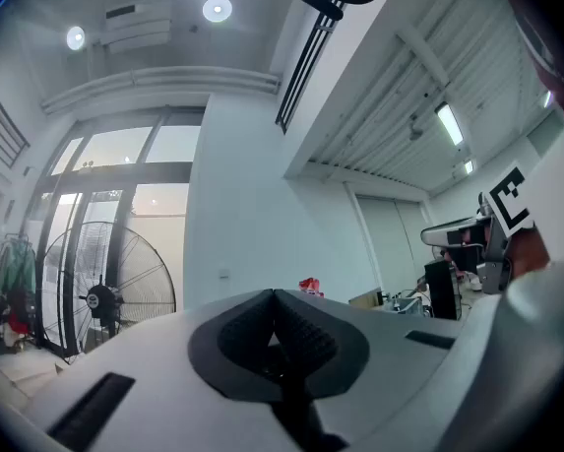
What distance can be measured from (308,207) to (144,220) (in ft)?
7.47

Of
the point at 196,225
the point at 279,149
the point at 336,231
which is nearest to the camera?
the point at 196,225

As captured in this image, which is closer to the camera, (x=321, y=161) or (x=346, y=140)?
(x=346, y=140)

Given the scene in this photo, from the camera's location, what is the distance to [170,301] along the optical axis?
4.431ft

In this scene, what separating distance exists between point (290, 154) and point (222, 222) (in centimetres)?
121.5

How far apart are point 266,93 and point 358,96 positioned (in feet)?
8.76

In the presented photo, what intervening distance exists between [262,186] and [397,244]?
314.9 cm

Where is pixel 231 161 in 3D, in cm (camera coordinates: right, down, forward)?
(-68.9, -88.6, 188.4)

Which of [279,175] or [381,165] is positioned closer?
[279,175]

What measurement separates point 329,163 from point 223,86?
9.719 ft

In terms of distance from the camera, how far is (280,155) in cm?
216.3

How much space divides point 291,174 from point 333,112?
3.364ft

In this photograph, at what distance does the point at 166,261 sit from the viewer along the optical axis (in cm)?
148.4

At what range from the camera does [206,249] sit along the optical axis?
1386mm

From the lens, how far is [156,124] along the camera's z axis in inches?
80.34

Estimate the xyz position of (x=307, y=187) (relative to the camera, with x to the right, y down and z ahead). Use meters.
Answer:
(0.393, -0.582, 2.212)

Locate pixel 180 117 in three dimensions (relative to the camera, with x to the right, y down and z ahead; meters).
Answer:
(-2.171, -2.340, 2.348)

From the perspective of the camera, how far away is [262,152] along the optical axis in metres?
2.16

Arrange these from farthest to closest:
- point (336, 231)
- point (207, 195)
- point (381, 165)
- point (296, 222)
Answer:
point (381, 165) > point (336, 231) > point (296, 222) > point (207, 195)

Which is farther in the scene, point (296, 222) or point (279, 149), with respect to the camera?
point (279, 149)

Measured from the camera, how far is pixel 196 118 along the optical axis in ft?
8.09

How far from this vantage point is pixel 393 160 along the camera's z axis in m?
2.57

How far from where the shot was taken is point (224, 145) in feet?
6.43
